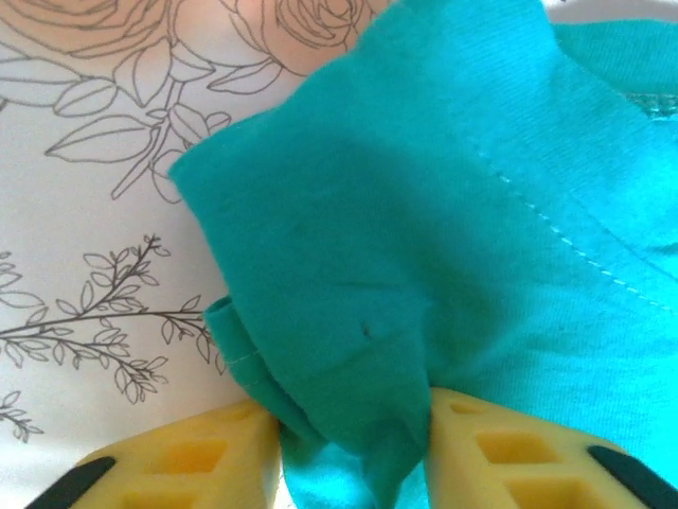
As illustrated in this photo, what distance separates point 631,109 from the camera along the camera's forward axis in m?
0.09

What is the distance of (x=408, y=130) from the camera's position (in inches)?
3.13

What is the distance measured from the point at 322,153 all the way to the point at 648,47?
0.243 feet

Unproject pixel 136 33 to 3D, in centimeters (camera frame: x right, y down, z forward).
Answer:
(-3.6, -3.9, 7.1)

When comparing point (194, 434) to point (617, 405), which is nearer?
point (194, 434)

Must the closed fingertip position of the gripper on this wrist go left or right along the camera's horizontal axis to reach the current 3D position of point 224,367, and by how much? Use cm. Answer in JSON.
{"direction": "left", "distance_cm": 2.7}

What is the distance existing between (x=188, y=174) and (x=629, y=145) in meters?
0.09

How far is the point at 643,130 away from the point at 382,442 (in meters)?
0.09

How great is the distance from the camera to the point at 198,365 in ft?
0.28

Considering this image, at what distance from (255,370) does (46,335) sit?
0.04 metres

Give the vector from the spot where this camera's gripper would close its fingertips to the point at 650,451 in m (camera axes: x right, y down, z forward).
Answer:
(0.076, 0.015, 0.009)

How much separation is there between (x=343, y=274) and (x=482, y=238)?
2.9cm

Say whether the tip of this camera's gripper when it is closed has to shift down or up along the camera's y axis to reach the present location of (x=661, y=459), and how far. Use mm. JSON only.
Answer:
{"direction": "down", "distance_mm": 18}

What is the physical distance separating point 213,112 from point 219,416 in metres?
0.06

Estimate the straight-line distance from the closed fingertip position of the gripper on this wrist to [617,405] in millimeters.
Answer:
64

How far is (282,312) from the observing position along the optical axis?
0.08 meters

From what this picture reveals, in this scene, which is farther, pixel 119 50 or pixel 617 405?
pixel 617 405

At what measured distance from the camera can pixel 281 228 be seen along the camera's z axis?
79 millimetres

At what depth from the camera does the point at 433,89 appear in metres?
0.08

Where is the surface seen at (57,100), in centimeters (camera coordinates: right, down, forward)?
(-4.9, -2.7, 7.1)

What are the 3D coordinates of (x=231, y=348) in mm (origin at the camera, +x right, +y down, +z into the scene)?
(-22, 19, 82)

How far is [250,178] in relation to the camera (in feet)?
0.26

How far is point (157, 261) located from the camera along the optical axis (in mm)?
80

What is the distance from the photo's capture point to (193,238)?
0.08 m
